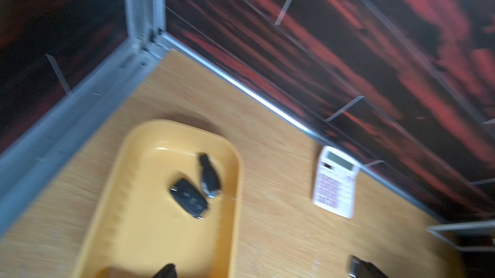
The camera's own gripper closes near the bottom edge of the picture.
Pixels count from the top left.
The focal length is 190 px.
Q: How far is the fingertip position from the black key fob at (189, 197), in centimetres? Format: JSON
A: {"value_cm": 24}
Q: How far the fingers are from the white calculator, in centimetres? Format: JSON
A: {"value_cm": 45}
